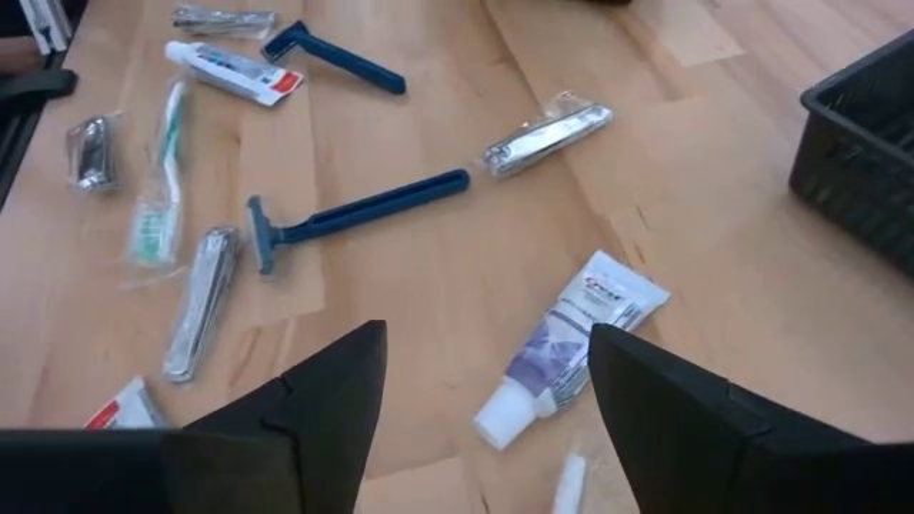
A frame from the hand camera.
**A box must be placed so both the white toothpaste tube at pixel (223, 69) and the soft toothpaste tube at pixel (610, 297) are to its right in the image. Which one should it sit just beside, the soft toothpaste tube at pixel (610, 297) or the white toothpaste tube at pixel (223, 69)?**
the white toothpaste tube

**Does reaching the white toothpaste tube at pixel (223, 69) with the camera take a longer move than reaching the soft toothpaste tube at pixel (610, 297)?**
yes

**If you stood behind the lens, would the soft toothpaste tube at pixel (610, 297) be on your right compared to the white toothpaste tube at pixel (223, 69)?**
yes

